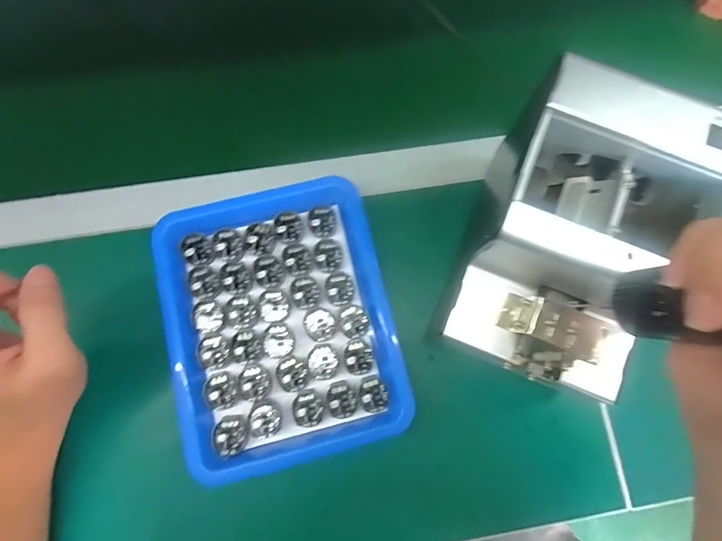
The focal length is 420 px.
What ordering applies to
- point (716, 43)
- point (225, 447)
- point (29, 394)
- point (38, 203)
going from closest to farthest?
1. point (29, 394)
2. point (225, 447)
3. point (38, 203)
4. point (716, 43)

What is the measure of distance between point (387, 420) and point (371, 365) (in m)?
0.044

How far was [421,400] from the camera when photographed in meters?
0.361

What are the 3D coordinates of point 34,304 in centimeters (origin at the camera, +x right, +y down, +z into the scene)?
(-19.5, 2.1, 26.0)

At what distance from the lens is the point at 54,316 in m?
0.261

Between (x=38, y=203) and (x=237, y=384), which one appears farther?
(x=38, y=203)

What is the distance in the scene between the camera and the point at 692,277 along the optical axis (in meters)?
0.148

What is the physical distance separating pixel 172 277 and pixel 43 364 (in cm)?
10.9

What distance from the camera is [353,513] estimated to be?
33.5cm

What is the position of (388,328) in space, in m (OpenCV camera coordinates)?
(0.023, 0.048, 0.337)

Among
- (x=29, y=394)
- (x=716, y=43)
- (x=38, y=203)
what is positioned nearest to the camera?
(x=29, y=394)

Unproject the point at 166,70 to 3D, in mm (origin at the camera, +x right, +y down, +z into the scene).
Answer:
(-337, -348, 741)

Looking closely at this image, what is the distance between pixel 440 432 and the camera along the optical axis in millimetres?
352

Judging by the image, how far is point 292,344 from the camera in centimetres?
34.3

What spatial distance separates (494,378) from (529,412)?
0.038 metres

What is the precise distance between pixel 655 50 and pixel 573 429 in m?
0.494

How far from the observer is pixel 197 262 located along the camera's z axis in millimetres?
357

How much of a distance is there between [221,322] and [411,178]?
21.1 centimetres

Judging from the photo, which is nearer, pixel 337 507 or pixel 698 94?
pixel 337 507

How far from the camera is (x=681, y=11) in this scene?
476 millimetres

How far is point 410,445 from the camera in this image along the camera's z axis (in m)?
0.352

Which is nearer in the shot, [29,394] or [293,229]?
[29,394]

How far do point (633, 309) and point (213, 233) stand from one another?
1.017ft
